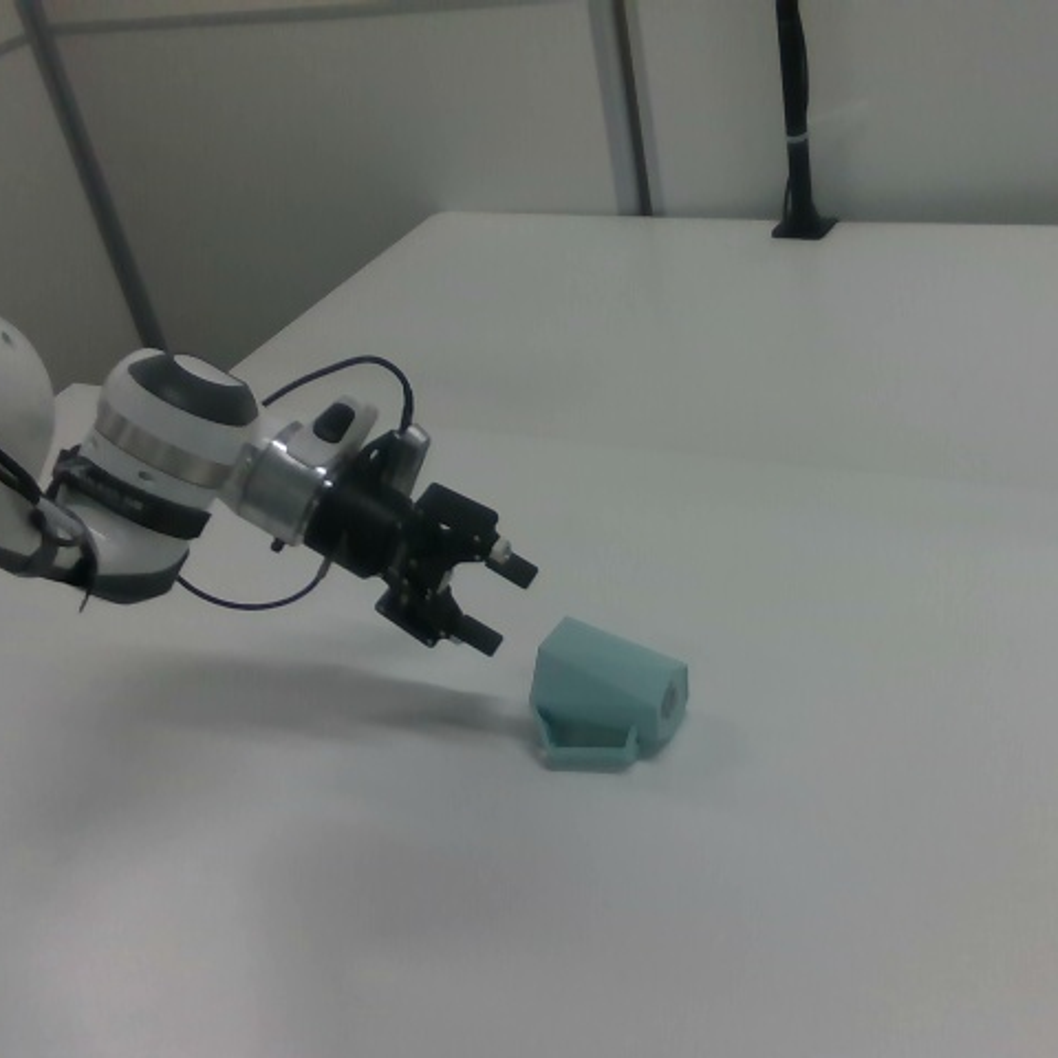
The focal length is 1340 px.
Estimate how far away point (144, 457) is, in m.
0.917
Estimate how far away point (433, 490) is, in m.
1.003
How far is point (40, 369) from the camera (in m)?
0.740
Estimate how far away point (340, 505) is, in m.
1.012
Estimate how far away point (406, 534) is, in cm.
101.9
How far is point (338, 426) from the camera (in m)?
1.017
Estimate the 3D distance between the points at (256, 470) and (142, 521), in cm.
10.7
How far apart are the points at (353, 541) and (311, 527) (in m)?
0.039
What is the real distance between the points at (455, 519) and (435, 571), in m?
0.063
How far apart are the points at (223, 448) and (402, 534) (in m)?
0.152
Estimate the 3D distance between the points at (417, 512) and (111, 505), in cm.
21.4
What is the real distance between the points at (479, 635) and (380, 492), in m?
0.142
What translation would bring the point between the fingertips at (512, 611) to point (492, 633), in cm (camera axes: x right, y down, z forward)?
-1.8, 2.0, 3.4
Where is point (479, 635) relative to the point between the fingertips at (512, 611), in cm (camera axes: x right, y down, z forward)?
-2.8, 2.1, 2.8
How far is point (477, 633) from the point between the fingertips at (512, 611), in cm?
4.6
